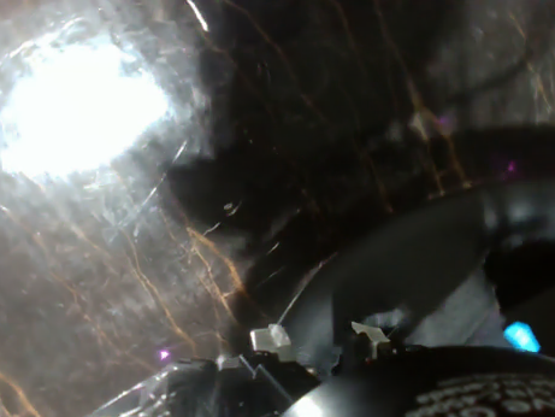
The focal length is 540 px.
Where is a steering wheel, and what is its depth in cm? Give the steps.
Pixel: (402, 270)
Edge pixels: (417, 209), (458, 288)
Apparent size = √((458 − 417)² + (288 − 209)²) = 89 px
Physical size ≈ 3.7 cm
Depth = focal length × physical size / apparent size = 540 × 3.7 / 89 = 22.4 cm
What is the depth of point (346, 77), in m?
0.301
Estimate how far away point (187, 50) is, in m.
0.285
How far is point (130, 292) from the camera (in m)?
0.320
